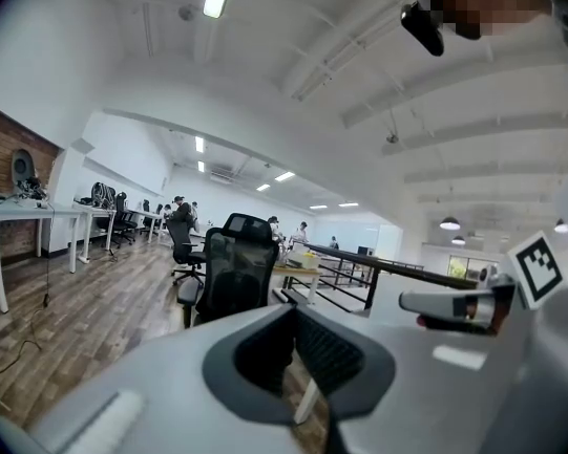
Comparing the office chair at pixel (234, 273) with the spot at pixel (313, 173), the object at greater depth is the spot at pixel (313, 173).
The distance from the camera to the spot at pixel (321, 159) is 2.74 metres.
The real-world distance between the office chair at pixel (234, 273) and the spot at pixel (222, 134) is approximately 1.92 metres.
